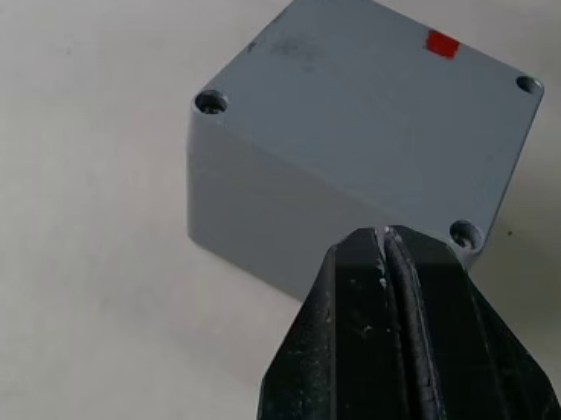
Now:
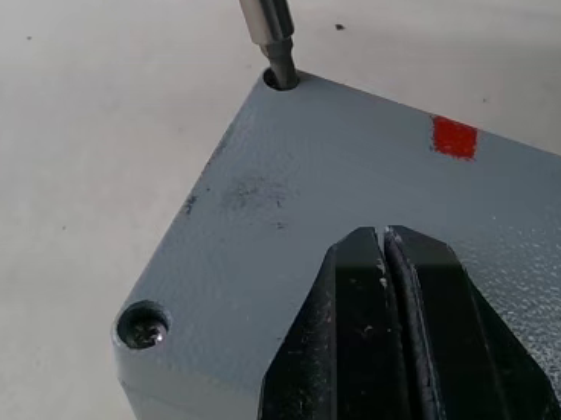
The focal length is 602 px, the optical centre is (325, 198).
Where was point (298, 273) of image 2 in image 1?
[315, 97]
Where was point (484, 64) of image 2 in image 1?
[496, 37]
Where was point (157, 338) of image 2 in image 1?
[219, 113]
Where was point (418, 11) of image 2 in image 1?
out of view
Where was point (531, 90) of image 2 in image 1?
[531, 62]
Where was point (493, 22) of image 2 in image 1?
[512, 7]
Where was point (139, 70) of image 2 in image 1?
out of view
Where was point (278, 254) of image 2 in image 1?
[304, 85]
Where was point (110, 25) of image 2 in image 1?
out of view
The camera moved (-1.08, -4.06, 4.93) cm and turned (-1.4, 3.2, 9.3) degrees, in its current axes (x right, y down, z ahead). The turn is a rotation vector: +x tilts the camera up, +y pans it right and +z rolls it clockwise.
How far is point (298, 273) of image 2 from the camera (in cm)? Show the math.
In image 1: (315, 97)
Lens distortion: small
Corrected for the turn = (315, 97) rotated by (1.4, -3.2, -9.3) degrees = (264, 87)
Disparity in y = 87 - 273 = -186 px
Pixels from centre = 87 - 198 = -111 px
Depth = (focal length × move down - pixels from centre × move ahead) / disparity = (602 × (-4.06) - (-111) × 4.93) / (-186) = (-2444.12 - (-547.23)) / (-186) = -1896.89 / (-186) = 10.2 cm
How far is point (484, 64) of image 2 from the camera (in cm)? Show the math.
In image 1: (496, 37)
Lens distortion: small
Corrected for the turn = (496, 37) rotated by (1.4, -3.2, -9.3) degrees = (432, 1)
Disparity in y = 1 - 64 = -63 px
Pixels from centre = 1 - 198 = -197 px
Depth = (focal length × move down - pixels from centre × move ahead) / disparity = (602 × (-4.06) - (-197) × 4.93) / (-63) = (-2444.12 - (-971.21)) / (-63) = -1472.91 / (-63) = 23.4 cm
